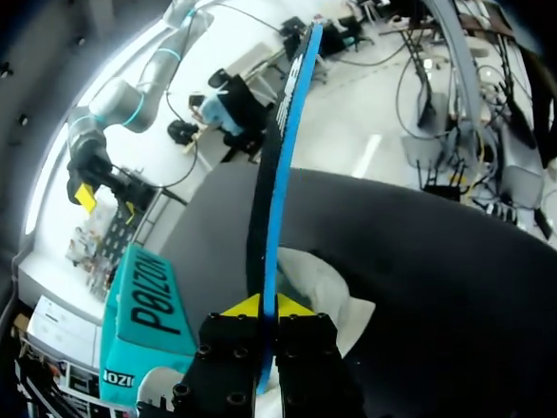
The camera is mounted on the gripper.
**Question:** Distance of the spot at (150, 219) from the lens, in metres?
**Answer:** 2.561 metres

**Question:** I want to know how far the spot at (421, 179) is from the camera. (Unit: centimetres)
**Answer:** 80.2 centimetres

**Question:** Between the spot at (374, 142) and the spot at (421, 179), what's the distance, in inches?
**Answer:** 23.7 inches

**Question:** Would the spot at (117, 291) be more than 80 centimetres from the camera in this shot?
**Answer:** No

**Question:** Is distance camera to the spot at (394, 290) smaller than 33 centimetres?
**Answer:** Yes

